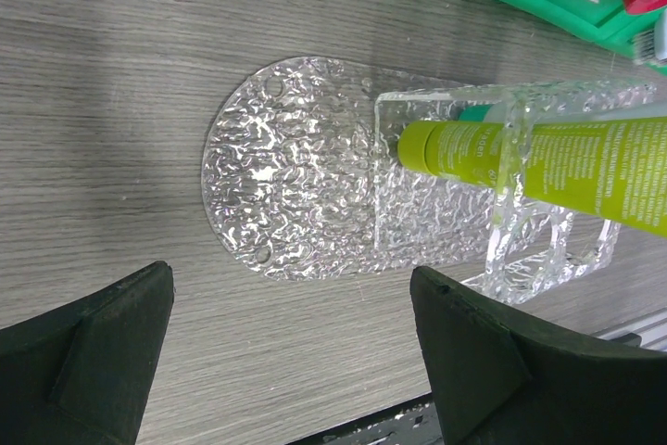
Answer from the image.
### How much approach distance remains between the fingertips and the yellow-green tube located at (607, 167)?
22 millimeters.

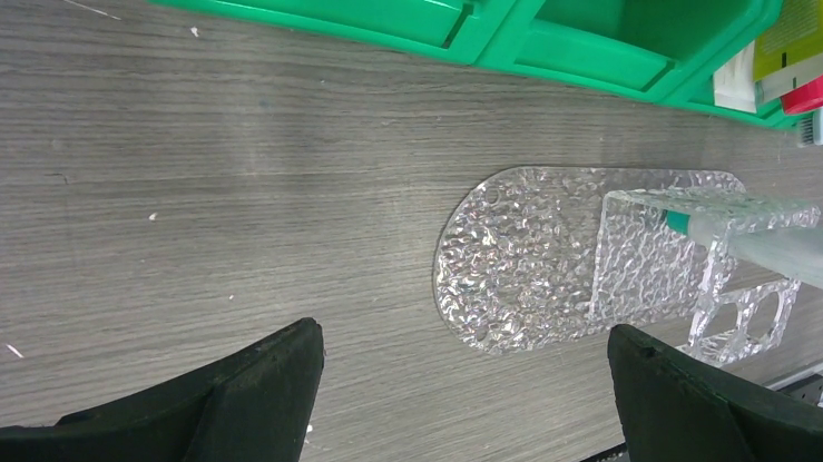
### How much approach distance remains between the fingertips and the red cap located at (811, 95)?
174 millimeters.

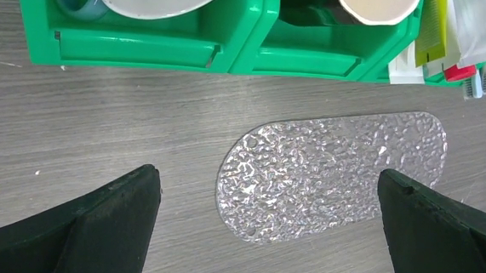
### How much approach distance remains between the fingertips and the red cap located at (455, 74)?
166 millimeters.

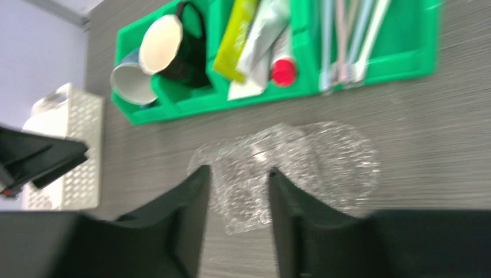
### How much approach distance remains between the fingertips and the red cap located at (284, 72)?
161 millimeters.

